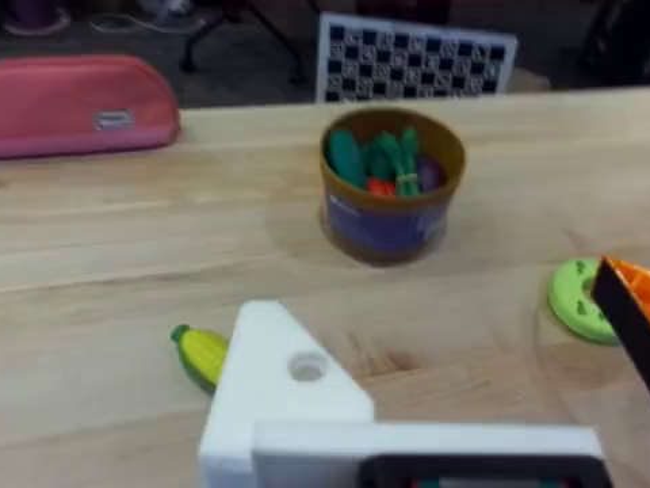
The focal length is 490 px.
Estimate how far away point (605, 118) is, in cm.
71.6
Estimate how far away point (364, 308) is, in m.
0.457
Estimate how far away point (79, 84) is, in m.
0.524
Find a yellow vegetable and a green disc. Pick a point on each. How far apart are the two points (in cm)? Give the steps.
Yellow vegetable: at (203, 346), depth: about 38.6 cm
Green disc: at (577, 311), depth: about 45.0 cm
Gap across the image: about 32.0 cm
Depth gap = 45.0 - 38.6 = 6.4 cm
Straight-line distance = sqrt(gap across the image^2 + depth gap^2) = sqrt(32.0^2 + 6.4^2) = 32.6 cm
